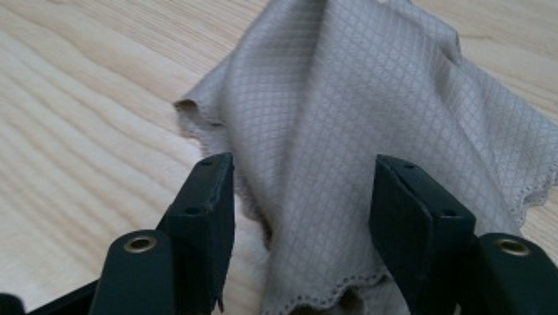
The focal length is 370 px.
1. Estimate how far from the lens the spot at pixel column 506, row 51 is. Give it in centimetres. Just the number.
17.1
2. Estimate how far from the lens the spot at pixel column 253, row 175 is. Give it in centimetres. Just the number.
11.5
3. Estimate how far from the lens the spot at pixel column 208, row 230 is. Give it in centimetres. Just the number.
6.9
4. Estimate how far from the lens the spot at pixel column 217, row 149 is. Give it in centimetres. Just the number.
12.9
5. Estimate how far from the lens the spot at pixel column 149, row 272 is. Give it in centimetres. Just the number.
5.9
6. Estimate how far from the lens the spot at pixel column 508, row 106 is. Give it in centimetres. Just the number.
13.4
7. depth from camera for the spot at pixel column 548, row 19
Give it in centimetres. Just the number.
18.4
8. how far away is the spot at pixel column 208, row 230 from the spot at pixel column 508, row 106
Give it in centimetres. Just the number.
12.1
